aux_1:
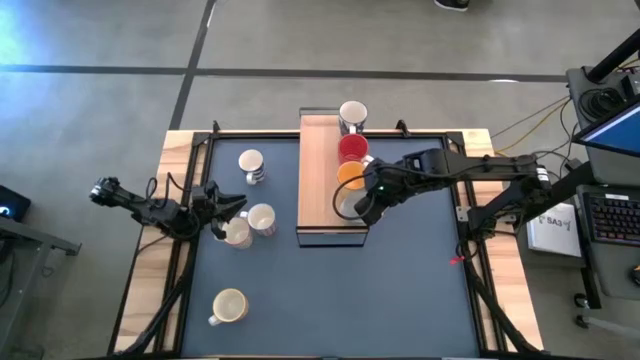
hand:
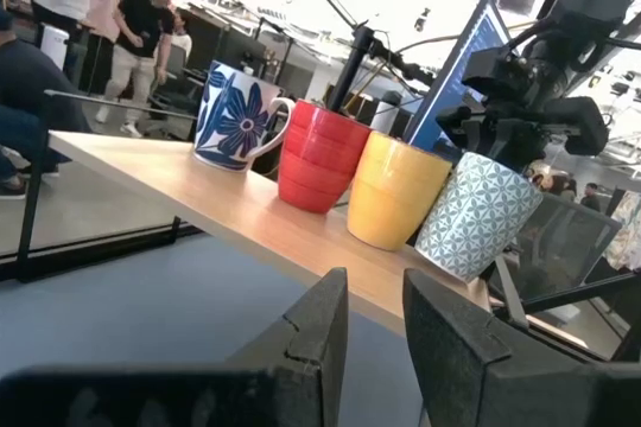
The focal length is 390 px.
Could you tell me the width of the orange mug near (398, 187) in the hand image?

7.8 centimetres

